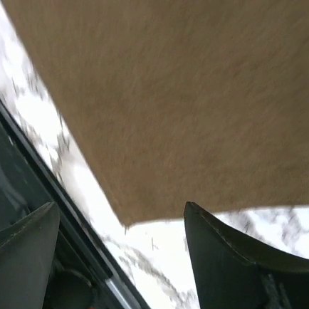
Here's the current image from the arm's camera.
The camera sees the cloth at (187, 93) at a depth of 21 centimeters.
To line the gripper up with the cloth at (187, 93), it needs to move 5 centimeters right.
